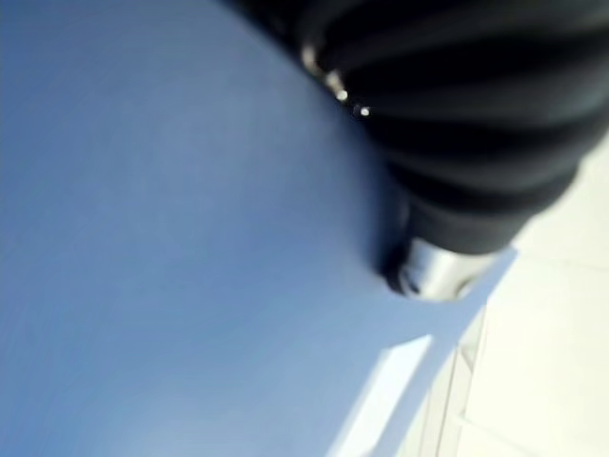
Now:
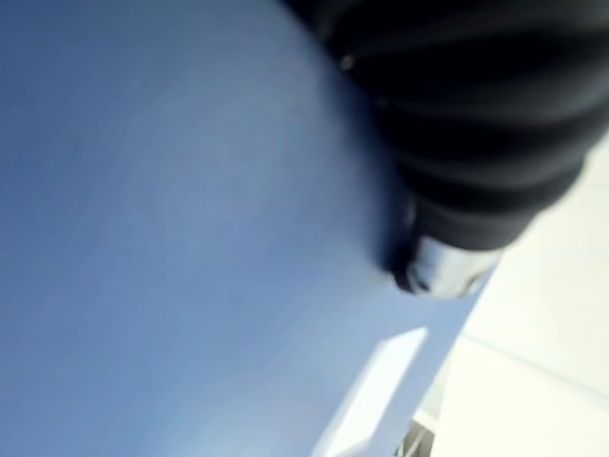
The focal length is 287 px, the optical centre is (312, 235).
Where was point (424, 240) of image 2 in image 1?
on the gripper
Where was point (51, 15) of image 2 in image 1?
out of view
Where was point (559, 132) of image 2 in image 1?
on the gripper
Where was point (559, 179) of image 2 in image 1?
on the gripper
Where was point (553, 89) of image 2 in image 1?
on the gripper
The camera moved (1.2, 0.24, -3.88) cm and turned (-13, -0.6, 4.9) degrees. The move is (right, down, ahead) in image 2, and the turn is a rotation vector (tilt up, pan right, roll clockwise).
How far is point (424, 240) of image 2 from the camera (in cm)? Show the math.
In image 1: it moves with the camera, so can't triangulate
Estimated depth ~ 6.7 cm
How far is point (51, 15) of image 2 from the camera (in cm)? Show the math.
In image 1: out of view, so can't triangulate
Estimated depth ~ 2.8 cm
